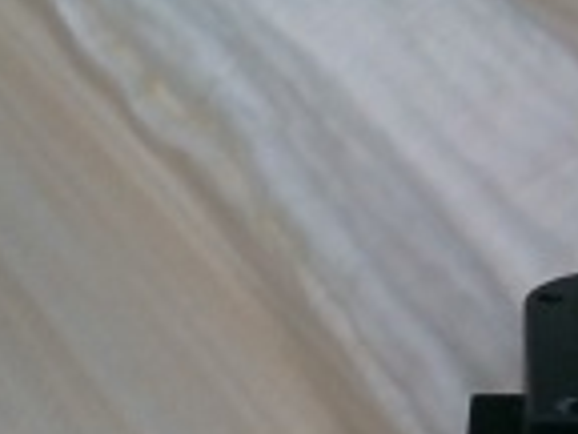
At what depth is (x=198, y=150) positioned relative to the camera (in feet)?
0.603

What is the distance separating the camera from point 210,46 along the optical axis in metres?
0.185

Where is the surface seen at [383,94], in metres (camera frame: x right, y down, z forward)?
(0.018, -0.024, 0.171)

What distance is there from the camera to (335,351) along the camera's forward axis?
0.143 metres

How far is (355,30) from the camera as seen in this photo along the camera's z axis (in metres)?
0.180

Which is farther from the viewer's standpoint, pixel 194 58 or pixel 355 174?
pixel 194 58

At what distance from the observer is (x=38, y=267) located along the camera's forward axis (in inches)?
7.08

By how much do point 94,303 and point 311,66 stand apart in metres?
0.060

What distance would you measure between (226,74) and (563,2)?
0.240 ft

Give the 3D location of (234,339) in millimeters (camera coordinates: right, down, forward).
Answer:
(-9, 21, 157)

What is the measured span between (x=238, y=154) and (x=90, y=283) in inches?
1.41

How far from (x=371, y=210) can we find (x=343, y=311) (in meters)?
0.022

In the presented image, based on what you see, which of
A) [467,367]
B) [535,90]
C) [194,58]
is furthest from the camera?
[194,58]

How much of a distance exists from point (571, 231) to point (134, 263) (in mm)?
82

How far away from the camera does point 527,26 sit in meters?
0.170

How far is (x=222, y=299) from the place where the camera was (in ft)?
0.534

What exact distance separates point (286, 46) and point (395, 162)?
3.6 centimetres

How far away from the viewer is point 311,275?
0.152 metres

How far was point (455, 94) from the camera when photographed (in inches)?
6.56

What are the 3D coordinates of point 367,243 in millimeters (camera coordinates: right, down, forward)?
(14, 4, 151)

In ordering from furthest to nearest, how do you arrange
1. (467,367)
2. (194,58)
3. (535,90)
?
1. (194,58)
2. (535,90)
3. (467,367)
